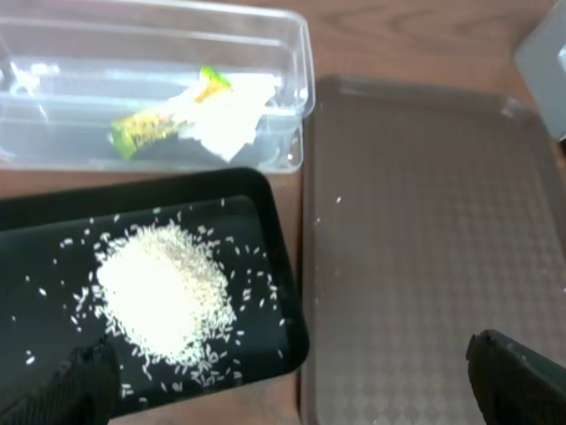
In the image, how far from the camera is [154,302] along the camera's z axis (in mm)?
350

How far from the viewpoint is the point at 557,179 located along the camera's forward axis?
0.464 metres

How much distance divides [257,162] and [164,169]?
9.4 centimetres

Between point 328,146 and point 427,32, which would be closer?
point 328,146

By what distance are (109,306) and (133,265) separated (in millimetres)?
39

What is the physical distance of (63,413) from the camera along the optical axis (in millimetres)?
79

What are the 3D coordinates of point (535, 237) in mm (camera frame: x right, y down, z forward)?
(273, 27, 427)

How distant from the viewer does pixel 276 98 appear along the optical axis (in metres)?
0.452

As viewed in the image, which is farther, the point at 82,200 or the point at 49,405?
the point at 82,200

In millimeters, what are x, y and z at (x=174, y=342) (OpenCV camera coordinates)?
(-91, 108, 338)

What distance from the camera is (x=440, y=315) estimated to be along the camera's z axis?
376 mm

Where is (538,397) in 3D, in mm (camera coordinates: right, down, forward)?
(43, 31, 67)

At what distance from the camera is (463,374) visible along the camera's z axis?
0.355 m

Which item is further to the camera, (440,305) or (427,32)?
(427,32)

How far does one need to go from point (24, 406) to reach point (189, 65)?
420 millimetres

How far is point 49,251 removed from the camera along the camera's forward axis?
0.359 metres

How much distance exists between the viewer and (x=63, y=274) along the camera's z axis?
35.2 cm

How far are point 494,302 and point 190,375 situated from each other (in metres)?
0.291

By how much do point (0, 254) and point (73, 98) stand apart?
0.503ft

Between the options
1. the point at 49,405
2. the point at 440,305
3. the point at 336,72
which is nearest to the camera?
the point at 49,405

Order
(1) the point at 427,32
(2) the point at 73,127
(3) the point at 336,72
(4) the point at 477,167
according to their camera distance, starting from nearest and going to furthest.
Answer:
(2) the point at 73,127 < (4) the point at 477,167 < (3) the point at 336,72 < (1) the point at 427,32

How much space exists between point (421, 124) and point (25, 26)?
0.431m

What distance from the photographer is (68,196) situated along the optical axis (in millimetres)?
351
